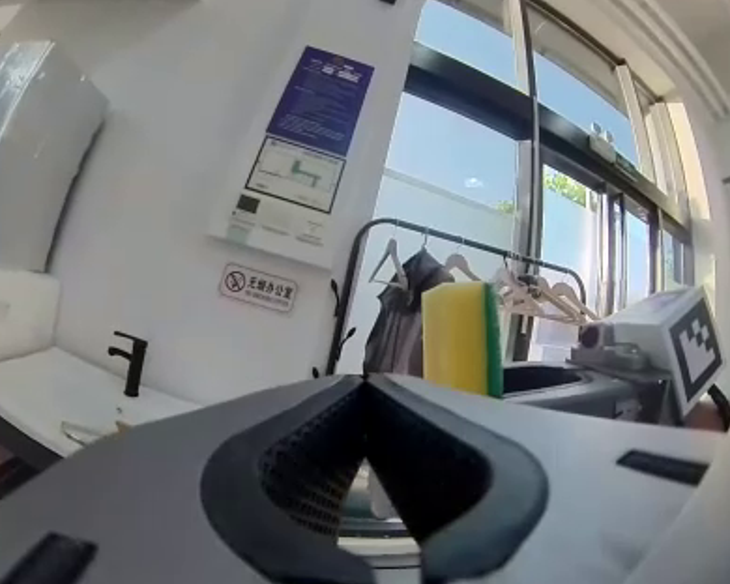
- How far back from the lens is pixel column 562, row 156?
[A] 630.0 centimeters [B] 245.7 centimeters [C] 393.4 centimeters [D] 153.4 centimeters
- D
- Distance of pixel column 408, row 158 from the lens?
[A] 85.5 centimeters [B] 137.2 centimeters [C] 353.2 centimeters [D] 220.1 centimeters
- B
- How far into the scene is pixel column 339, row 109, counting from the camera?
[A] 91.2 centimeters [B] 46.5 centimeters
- A
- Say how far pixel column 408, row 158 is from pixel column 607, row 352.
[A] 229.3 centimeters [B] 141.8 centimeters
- B
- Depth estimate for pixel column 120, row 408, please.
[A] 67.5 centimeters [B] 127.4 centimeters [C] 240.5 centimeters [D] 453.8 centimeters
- A
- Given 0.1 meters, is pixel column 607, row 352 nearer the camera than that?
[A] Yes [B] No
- B
